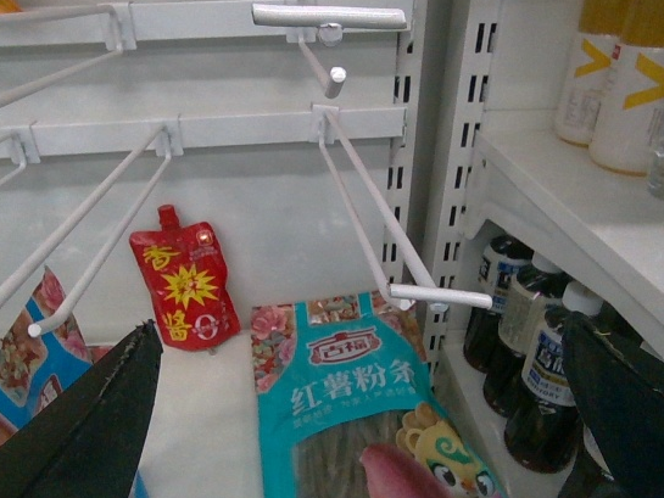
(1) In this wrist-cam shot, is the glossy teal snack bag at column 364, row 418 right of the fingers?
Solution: Yes.
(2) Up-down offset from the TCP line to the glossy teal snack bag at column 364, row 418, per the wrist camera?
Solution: Relative to where the jaws point in the wrist view, the glossy teal snack bag at column 364, row 418 is 28.5cm down.
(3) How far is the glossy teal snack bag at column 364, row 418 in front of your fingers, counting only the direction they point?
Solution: Only counting the approach direction, the glossy teal snack bag at column 364, row 418 is forward of the fingertip plane by 21.3cm.
